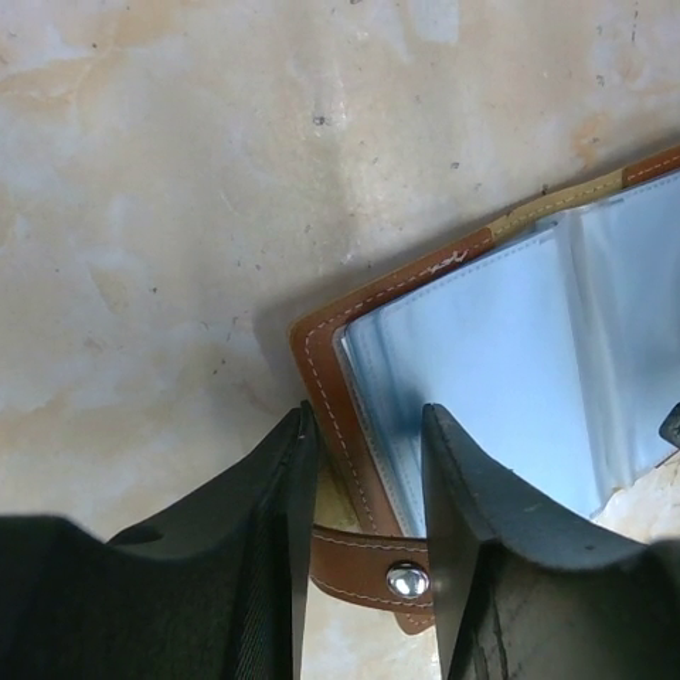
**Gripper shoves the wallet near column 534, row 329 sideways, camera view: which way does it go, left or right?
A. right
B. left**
A.

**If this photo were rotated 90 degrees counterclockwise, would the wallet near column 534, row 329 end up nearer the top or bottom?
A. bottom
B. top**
B.

